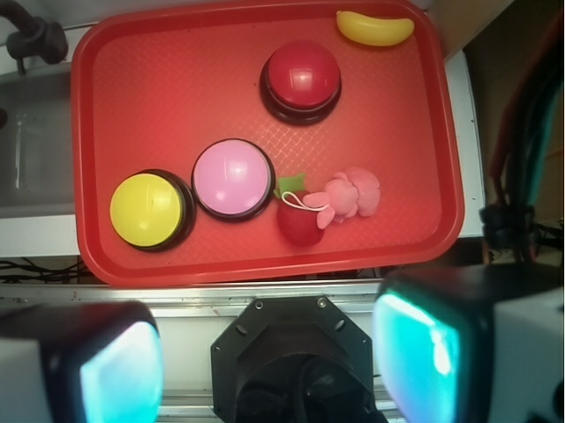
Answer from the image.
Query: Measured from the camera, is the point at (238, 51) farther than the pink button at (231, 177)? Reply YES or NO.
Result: YES.
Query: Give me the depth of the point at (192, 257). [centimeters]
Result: The distance between the lens and the point at (192, 257) is 30.4 centimeters.
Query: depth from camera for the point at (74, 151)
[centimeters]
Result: The camera is separated from the point at (74, 151) by 30.2 centimeters.
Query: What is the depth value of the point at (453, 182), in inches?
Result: Measured from the camera, the point at (453, 182) is 12.1 inches away.
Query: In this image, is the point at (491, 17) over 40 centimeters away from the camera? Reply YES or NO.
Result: NO.
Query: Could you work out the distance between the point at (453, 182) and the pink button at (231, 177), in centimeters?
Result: The distance from the point at (453, 182) to the pink button at (231, 177) is 23.7 centimeters.
